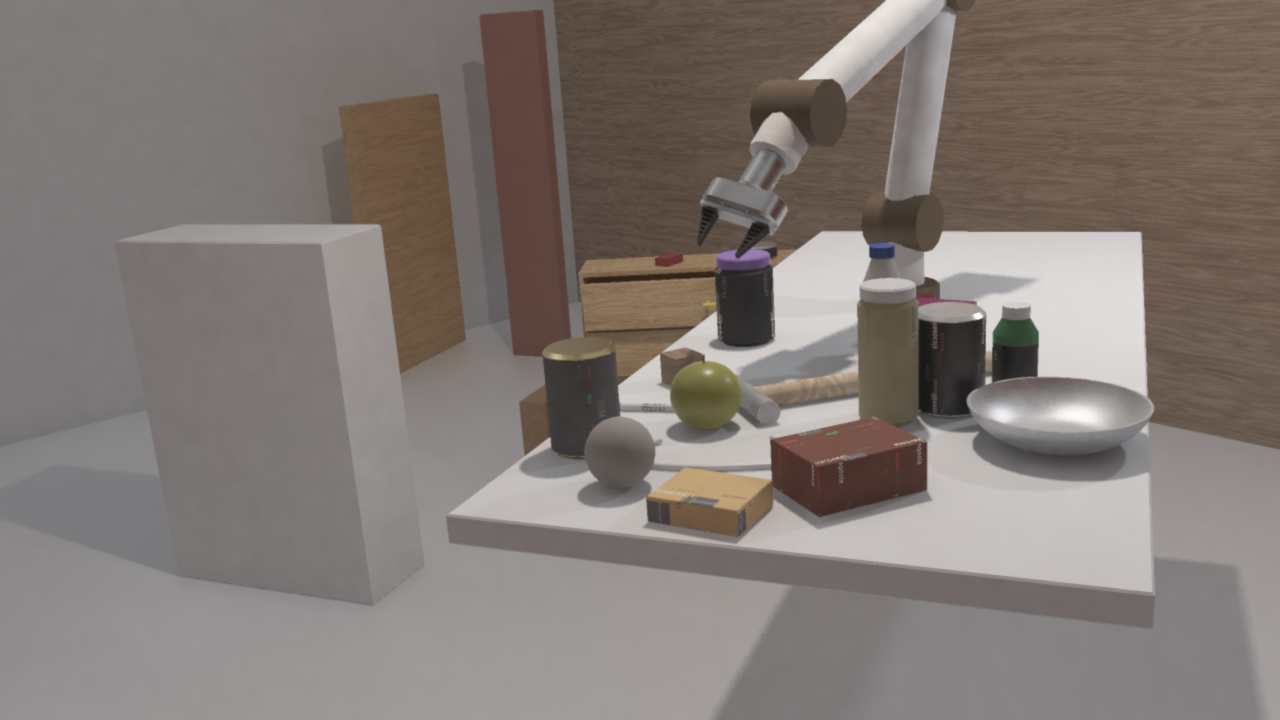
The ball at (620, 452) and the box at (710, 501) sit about 11 cm from each other.
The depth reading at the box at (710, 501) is 98 cm.
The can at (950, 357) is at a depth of 118 cm.
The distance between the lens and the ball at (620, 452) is 105 cm.
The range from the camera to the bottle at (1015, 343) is 124 cm.
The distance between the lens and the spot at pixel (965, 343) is 118 cm.
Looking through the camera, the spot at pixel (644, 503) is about 105 cm away.
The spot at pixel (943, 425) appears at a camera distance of 119 cm.
